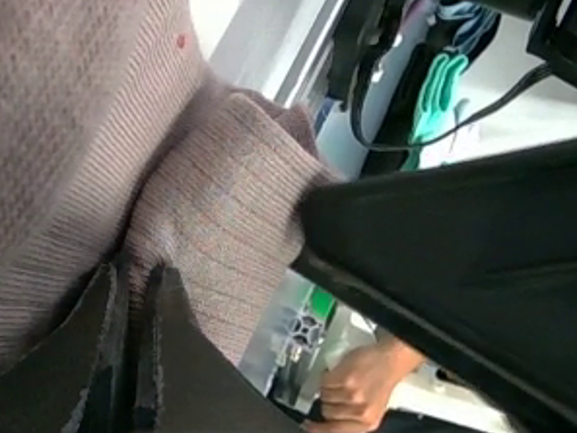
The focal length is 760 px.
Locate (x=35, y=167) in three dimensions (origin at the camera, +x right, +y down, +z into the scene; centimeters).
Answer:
(-3.0, -0.6, 8.7)

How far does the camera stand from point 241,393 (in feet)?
0.281

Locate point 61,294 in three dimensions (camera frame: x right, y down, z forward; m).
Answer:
(-0.039, 0.013, 0.127)

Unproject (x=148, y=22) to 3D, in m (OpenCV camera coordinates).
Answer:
(-0.021, -0.030, 0.114)

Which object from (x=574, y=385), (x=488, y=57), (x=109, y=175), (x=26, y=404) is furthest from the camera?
(x=488, y=57)

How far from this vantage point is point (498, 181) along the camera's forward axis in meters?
0.156

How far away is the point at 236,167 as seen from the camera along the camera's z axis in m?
0.149

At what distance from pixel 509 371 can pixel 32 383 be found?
9.8 cm

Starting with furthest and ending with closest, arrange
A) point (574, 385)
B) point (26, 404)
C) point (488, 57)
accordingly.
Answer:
point (488, 57) > point (574, 385) > point (26, 404)

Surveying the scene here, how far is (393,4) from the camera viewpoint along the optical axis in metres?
0.341

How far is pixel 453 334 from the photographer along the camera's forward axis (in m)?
0.152

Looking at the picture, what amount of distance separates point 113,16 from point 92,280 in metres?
0.063

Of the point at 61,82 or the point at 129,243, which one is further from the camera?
the point at 129,243

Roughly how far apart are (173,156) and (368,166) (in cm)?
61.2

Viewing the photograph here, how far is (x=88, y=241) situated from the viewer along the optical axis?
12.9cm

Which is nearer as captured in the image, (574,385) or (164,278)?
(164,278)

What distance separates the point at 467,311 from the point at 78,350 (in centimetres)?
8.4

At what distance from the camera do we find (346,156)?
57.3cm

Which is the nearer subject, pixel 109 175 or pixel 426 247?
pixel 109 175

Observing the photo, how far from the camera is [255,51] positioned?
0.706ft

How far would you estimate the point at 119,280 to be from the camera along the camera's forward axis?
0.425 feet
